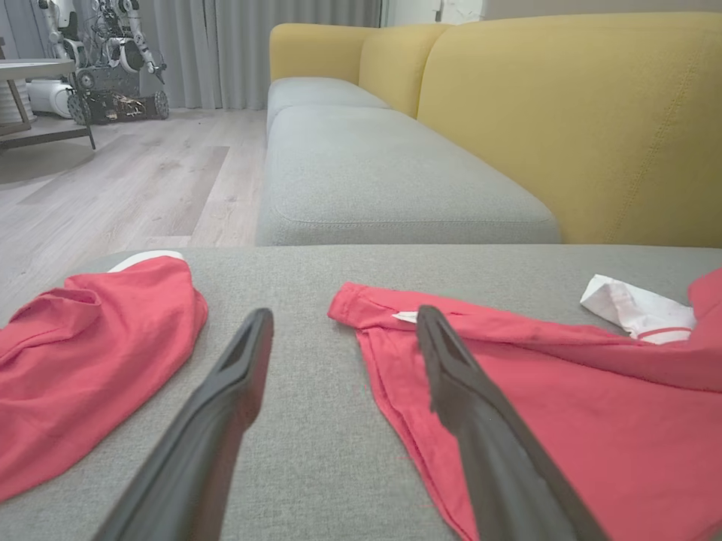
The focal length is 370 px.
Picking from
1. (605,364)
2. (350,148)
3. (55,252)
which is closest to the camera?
(605,364)

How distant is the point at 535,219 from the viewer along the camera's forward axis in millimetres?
703

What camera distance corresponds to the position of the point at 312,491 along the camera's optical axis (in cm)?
19.5

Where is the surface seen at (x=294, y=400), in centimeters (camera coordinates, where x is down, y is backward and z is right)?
(8.9, -24.5, -4.5)

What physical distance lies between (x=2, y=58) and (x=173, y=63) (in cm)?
122.2

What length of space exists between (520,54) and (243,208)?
1.07 metres

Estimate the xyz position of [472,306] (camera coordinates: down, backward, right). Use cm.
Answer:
(3.1, -31.1, 9.3)

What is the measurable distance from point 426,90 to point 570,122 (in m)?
0.85

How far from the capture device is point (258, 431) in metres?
0.22

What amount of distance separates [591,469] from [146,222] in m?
1.45

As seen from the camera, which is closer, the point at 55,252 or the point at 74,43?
the point at 55,252

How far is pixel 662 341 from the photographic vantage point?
277 millimetres

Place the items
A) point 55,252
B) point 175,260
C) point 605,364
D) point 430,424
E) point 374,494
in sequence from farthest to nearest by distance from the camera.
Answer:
point 55,252 → point 175,260 → point 605,364 → point 430,424 → point 374,494

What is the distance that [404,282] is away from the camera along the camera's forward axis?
14.97 inches

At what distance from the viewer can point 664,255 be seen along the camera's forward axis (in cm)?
50.2

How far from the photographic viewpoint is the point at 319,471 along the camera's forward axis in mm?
205

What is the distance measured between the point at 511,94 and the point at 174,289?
944 mm

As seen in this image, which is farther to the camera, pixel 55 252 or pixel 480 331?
pixel 55 252

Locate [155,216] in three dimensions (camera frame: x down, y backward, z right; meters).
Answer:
(-0.206, -1.346, -0.774)

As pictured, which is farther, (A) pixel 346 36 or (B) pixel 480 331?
(A) pixel 346 36

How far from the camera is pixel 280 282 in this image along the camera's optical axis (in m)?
0.37

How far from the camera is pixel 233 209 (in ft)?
4.78

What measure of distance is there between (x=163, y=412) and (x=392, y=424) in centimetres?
15.1
